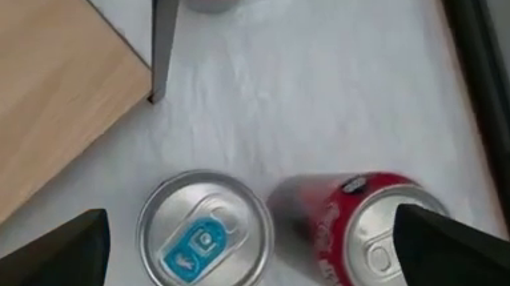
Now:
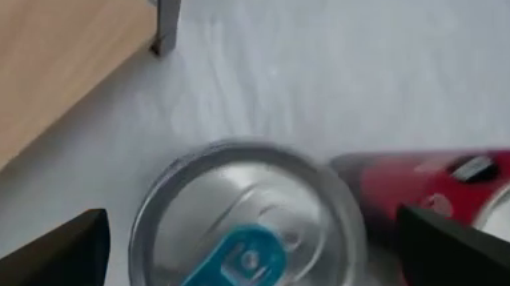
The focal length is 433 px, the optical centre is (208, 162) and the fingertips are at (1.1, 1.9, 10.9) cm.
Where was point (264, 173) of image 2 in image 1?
[215, 189]
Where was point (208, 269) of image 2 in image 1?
[181, 244]
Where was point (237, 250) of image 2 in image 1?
[198, 233]
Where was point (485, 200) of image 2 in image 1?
[356, 206]
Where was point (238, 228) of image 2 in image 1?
[199, 220]
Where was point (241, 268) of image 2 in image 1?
[201, 243]
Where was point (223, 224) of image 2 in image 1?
[190, 217]
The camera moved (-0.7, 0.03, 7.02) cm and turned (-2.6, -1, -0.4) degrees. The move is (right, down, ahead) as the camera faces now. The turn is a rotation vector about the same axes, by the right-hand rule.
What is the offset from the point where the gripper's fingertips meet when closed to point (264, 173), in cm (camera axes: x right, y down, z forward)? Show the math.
Same point in image 1: (215, 189)
Lens distortion: small
Corrected for the turn = (215, 189) rotated by (2.6, 1, 0.4) degrees = (222, 169)
Parallax in x = 222 - 264 = -42 px
Pixels from centre = 222 - 208 = 14 px
Depth = (focal length * move right - pixels from centre * move ahead) / parallax = (433 * (-0.7) - 14 * 7.02) / (-42) = (-303.1 - 98.28) / (-42) = -401.38 / (-42) = 9.6 cm
Right of the camera = (x - centre x) * depth / focal length = (264 - 208) * 9.6 / 433 = 1.2 cm
Down from the camera = (y - centre y) * depth / focal length = (173 - 162) * 9.6 / 433 = 0.2 cm
From the fingertips = (right, down, depth) - fingertips = (1.2, 0.2, 9.6) - (1.1, 1.9, 10.9) = (0.1, -1.7, -1.3) cm
Between the fingers? no
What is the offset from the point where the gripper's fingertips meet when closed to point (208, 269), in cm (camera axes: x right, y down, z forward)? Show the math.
Same point in image 1: (181, 244)
Lens distortion: small
Corrected for the turn = (181, 244) rotated by (2.6, 1, 0.4) degrees = (188, 224)
Parallax in y = 224 - 269 = -45 px
Pixels from centre = 224 - 162 = 62 px
Depth = (focal length * move down - pixels from centre * move ahead) / parallax = (433 * 0.03 - 62 * 7.02) / (-45) = (12.99 - 435.24) / (-45) = -422.25 / (-45) = 9.4 cm
Right of the camera = (x - centre x) * depth / focal length = (208 - 208) * 9.4 / 433 = 0.0 cm
Down from the camera = (y - centre y) * depth / focal length = (269 - 162) * 9.4 / 433 = 2.3 cm
From the fingertips = (right, down, depth) - fingertips = (0.0, 2.3, 9.4) - (1.1, 1.9, 10.9) = (-1.1, 0.4, -1.5) cm
Between the fingers? yes
